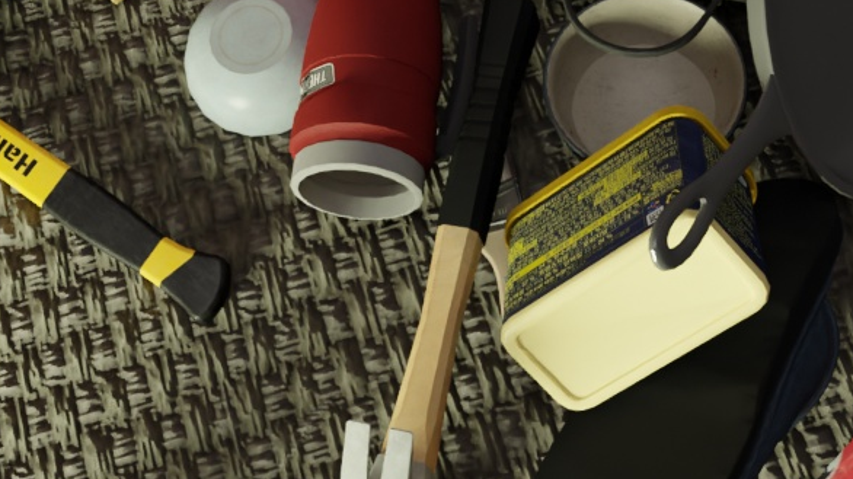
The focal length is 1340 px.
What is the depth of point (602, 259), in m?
0.661
